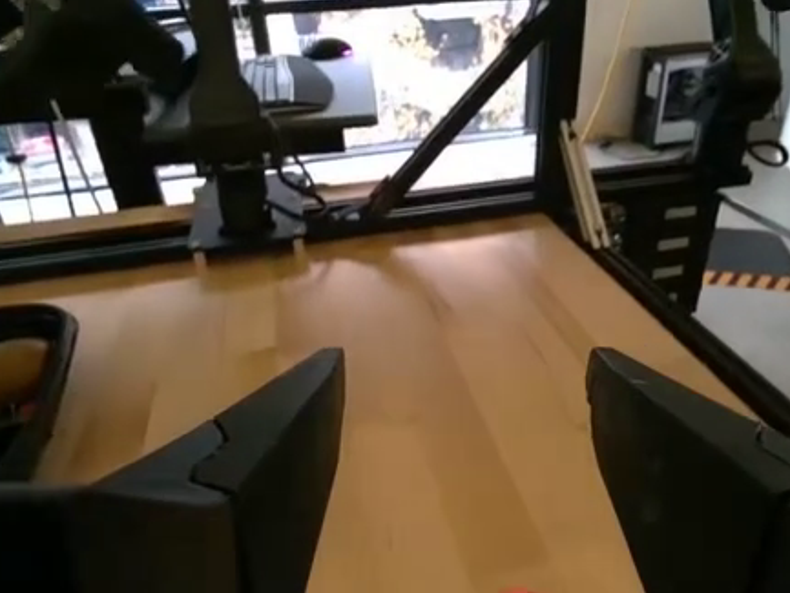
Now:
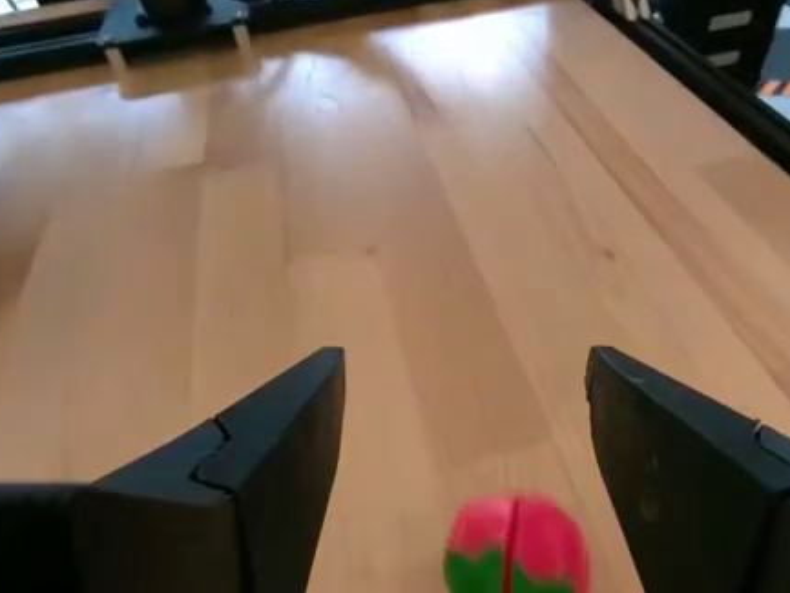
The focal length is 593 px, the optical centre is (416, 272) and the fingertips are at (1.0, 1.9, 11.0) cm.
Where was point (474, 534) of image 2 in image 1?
out of view
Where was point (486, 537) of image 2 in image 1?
out of view
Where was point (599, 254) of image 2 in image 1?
[578, 429]
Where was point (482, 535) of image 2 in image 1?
out of view
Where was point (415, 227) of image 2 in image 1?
[441, 404]
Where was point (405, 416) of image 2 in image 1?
[443, 543]
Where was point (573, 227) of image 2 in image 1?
[559, 408]
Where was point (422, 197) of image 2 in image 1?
[445, 381]
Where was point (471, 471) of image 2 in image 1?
[496, 583]
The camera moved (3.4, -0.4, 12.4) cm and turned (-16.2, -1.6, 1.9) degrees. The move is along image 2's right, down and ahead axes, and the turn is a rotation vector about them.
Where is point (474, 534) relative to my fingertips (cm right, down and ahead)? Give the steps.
Same point in image 1: out of view, so can't triangulate
Estimated depth ~ 17.0 cm
Right of the camera = (x - centre x) * depth / focal length = (474 - 416) * 17.0 / 593 = 1.7 cm
Down from the camera = (y - centre y) * depth / focal length = (534 - 272) * 17.0 / 593 = 7.5 cm
From the fingertips = (right, down, depth) - fingertips = (1.7, 7.5, 17.0) - (1.0, 1.9, 11.0) = (0.7, 5.6, 6.0) cm
Is that point where the fingertips would close? no
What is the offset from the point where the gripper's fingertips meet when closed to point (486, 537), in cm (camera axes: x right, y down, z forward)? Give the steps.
Same point in image 1: out of view, so can't triangulate
Estimated depth ~ 16.8 cm
Right of the camera = (x - centre x) * depth / focal length = (486 - 416) * 16.8 / 593 = 2.0 cm
Down from the camera = (y - centre y) * depth / focal length = (537 - 272) * 16.8 / 593 = 7.5 cm
From the fingertips = (right, down, depth) - fingertips = (2.0, 7.5, 16.8) - (1.0, 1.9, 11.0) = (1.0, 5.6, 5.8) cm
Is that point where the fingertips would close? no
